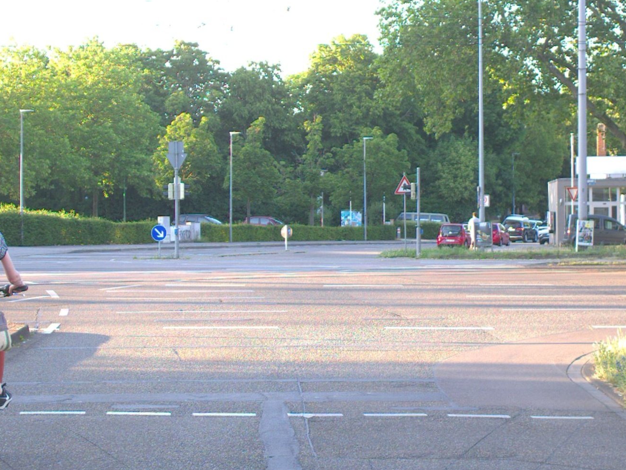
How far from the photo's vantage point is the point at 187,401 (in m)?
13.8

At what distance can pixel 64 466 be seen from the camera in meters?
10.4

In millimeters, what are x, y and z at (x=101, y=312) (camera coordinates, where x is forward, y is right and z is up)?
(24681, -3200, -1164)

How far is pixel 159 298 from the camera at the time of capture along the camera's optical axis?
2778 centimetres

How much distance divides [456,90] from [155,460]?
6029cm

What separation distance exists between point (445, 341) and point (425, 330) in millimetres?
1570

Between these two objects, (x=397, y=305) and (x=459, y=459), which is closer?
(x=459, y=459)

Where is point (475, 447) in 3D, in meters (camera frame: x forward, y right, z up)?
(11.52, 1.14, -1.49)

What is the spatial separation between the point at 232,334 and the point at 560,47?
47972mm

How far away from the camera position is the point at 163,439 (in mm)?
11668

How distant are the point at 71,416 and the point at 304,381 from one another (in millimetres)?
3381

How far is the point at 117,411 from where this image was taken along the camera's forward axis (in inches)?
521

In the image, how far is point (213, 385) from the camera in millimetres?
15111

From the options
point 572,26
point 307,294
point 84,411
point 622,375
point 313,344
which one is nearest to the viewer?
point 84,411

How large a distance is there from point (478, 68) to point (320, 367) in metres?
47.4

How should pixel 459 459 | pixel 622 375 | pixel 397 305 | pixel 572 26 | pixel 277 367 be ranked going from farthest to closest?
pixel 572 26 → pixel 397 305 → pixel 277 367 → pixel 622 375 → pixel 459 459

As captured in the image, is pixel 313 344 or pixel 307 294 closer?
pixel 313 344

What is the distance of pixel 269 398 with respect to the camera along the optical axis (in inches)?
551

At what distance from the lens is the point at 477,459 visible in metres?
11.0

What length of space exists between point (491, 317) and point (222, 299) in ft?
17.8

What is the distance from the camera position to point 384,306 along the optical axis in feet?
85.0

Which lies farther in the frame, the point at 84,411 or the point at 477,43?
the point at 477,43

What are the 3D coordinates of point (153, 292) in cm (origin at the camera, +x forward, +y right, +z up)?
(2884, -282, -101)
